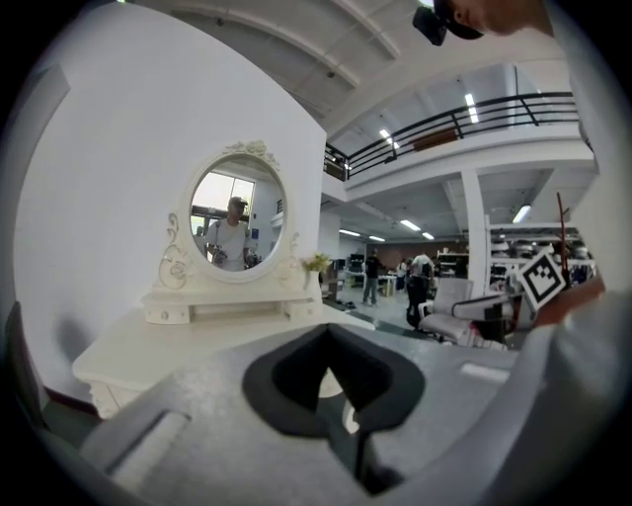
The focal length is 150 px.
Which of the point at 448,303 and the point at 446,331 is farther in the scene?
the point at 448,303

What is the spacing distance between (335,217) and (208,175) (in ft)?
13.811

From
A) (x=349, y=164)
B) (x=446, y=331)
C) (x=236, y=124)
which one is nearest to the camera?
(x=236, y=124)

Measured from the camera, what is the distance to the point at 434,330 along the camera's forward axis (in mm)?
1160

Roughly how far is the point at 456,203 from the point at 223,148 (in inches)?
159.32

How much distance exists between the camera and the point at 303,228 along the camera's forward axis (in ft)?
2.874

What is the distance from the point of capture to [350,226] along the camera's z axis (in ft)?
15.983

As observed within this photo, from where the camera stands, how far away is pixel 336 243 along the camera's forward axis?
461.3cm

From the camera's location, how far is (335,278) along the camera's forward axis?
4.461 meters

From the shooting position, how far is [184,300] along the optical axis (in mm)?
411

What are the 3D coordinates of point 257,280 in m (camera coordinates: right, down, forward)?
(-0.310, 0.149, 0.692)

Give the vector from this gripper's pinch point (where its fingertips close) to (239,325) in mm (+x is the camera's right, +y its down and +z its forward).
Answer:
(-318, 238, 386)

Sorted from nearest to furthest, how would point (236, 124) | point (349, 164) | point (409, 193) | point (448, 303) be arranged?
point (236, 124) → point (448, 303) → point (409, 193) → point (349, 164)

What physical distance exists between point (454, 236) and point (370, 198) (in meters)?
4.277

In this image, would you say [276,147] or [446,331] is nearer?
[276,147]

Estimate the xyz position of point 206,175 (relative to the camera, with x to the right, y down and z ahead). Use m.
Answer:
(-0.526, -0.346, 0.552)

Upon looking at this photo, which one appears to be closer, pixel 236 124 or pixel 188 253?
pixel 188 253

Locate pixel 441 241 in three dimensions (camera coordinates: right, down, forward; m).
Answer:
(4.581, -0.311, 4.724)

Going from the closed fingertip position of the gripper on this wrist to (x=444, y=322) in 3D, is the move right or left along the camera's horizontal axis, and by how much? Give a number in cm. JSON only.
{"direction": "right", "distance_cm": 127.1}

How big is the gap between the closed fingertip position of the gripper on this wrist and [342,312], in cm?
69.5

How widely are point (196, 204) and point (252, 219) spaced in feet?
0.905

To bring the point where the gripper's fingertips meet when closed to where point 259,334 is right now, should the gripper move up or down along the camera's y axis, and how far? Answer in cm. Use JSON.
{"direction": "down", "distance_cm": 23.9}

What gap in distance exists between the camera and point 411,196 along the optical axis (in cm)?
287.7

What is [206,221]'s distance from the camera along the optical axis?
576 mm

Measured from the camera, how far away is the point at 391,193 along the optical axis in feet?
8.262

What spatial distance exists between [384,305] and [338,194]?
10.257ft

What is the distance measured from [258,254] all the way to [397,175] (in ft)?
8.425
